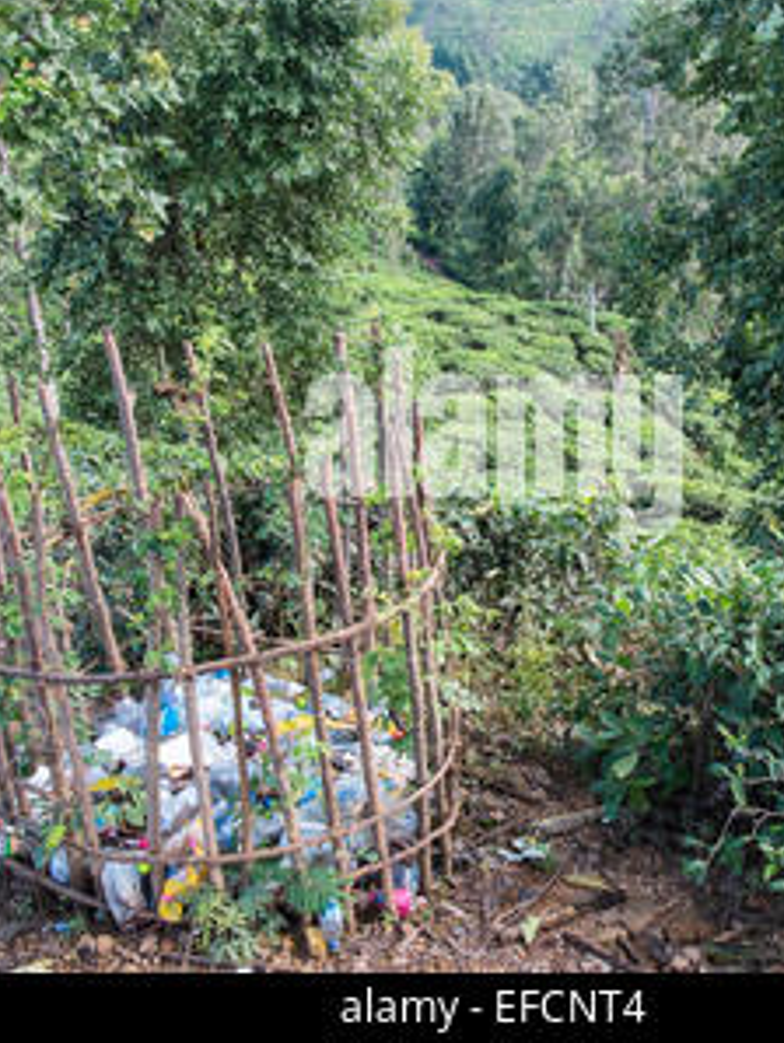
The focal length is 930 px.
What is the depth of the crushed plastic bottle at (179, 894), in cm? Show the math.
Endpoints: (193, 866), (162, 920)
Physical size ~ 16.3 cm
Size in pixels = sqrt((193 - 162)**2 + (920 - 866)**2) = 62 px
Distance = focal length * physical size / size in pixels = 930 * 16.3 / 62 = 244.5 cm
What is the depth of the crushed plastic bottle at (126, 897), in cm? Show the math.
Endpoints: (116, 861), (125, 925)
Physical size ~ 17.4 cm
Size in pixels = sqrt((125 - 116)**2 + (925 - 861)**2) = 65 px
Distance = focal length * physical size / size in pixels = 930 * 17.4 / 65 = 249.0 cm
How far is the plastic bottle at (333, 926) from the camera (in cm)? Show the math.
Endpoints: (330, 899), (334, 953)
Physical size ~ 14.3 cm
Size in pixels = sqrt((334 - 330)**2 + (953 - 899)**2) = 54 px
Distance = focal length * physical size / size in pixels = 930 * 14.3 / 54 = 246.3 cm
